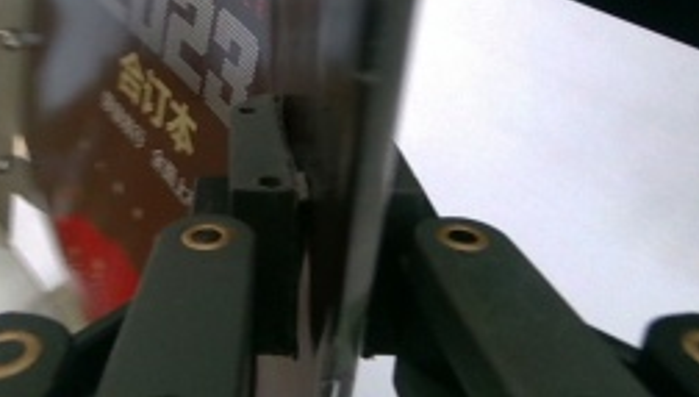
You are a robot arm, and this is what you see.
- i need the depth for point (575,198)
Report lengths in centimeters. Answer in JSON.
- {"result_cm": 40.0}
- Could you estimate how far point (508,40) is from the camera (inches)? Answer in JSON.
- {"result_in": 20.4}
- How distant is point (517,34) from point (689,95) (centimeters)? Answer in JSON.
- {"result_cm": 13.3}
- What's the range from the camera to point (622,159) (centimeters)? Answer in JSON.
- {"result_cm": 42.9}
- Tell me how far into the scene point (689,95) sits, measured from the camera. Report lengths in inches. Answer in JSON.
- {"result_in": 19.1}
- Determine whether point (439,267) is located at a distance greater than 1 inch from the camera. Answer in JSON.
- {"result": true}
